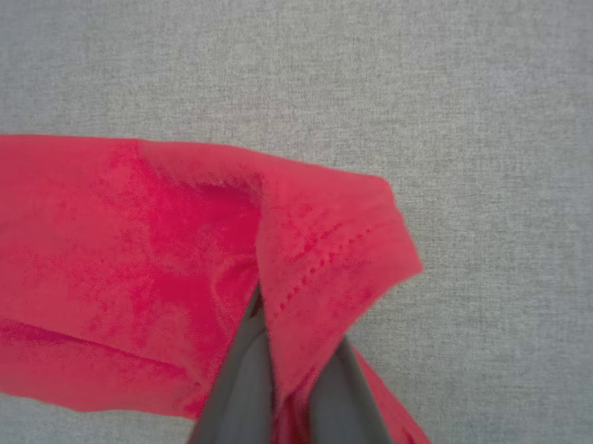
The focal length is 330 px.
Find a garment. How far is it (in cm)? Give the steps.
Position in the image: (52, 232)
Endpoints: (92, 411), (150, 141)
Span in the image = sqrt((150 - 92)^2 + (411 - 141)^2) = 276 px
True span ≈ 13.8 cm
Depth = focal length * true span / span in the image = 330 * 13.8 / 276 = 16.5 cm
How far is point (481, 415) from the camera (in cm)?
14.0
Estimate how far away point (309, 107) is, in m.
0.154
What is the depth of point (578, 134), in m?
0.140
